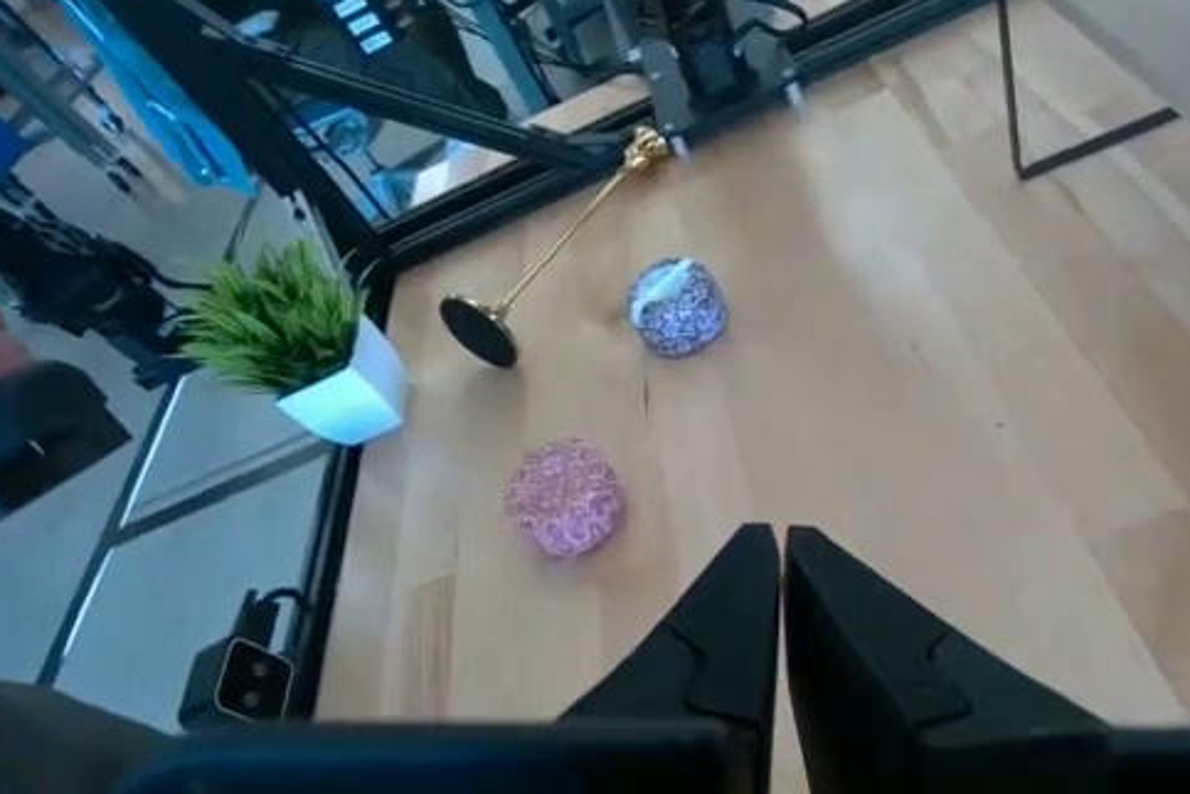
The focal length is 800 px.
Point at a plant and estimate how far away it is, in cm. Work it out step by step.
Position in the image: (274, 316)
Edges: (239, 385), (314, 255)
Span in pixels = √((314 − 239)² + (385 − 255)²) = 150 px
Actual span ≈ 10.0 cm
Distance from the camera = focal length × actual span ÷ span in pixels = 800 × 10.0 ÷ 150 = 53.3 cm
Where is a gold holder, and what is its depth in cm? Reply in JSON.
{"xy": [476, 321], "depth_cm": 56.3}
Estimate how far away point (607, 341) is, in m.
0.569
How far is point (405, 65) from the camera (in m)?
1.910
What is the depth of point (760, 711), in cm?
6.1
